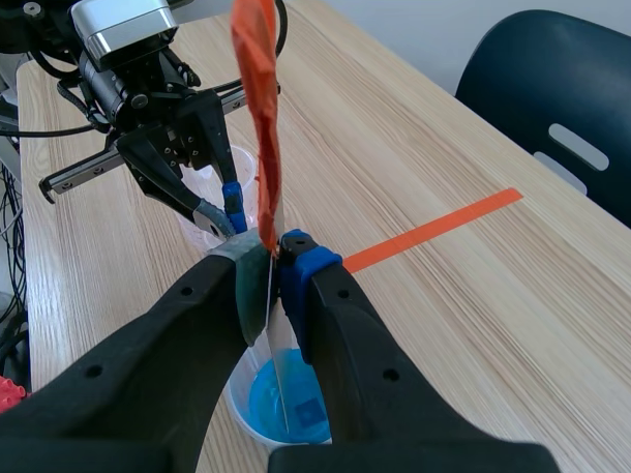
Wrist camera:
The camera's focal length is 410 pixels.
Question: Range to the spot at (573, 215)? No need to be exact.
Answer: 0.45 m

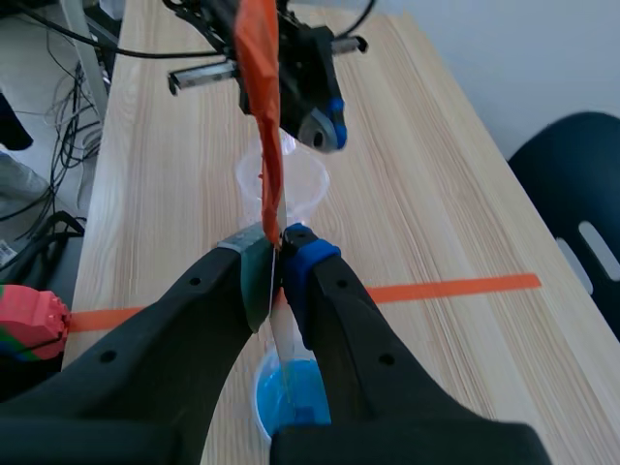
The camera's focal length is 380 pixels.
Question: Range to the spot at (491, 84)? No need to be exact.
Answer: 1.02 m

